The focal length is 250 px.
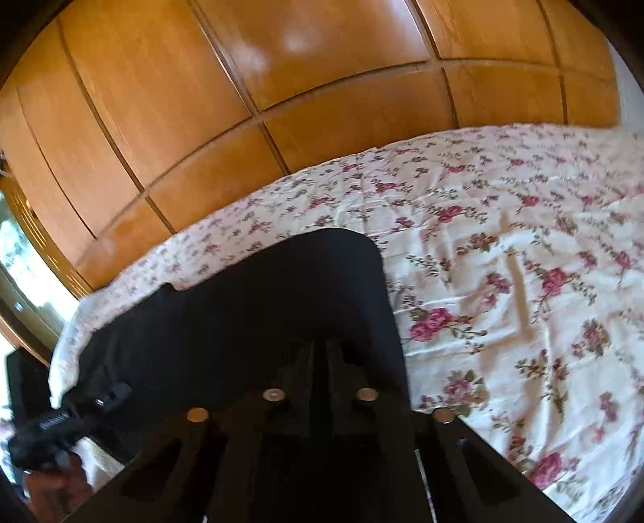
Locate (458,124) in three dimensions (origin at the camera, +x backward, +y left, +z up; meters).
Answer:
(-0.372, -0.283, 0.317)

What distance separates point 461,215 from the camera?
0.193 metres

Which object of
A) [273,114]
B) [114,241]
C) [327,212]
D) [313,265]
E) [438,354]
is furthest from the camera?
[114,241]

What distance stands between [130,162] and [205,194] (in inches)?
9.98

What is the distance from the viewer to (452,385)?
0.108 m

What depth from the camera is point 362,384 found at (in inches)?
3.15

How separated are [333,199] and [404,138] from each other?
0.257 metres

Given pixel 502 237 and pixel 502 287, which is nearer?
pixel 502 287

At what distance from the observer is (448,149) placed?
30.4 cm

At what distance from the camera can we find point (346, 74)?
1.110ft

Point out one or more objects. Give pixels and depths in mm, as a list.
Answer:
- sheet [503,262]: 141 mm
- pants [282,302]: 150 mm

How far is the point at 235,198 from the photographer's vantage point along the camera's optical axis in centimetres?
53.6

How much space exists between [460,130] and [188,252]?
0.565 meters

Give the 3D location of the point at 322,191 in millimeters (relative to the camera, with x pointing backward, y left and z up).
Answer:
(-340, -3, 125)

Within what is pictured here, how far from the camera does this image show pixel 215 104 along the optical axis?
0.380 metres

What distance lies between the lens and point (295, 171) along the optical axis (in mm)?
487

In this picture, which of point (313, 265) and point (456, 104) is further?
point (456, 104)

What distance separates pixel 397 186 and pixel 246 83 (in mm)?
366
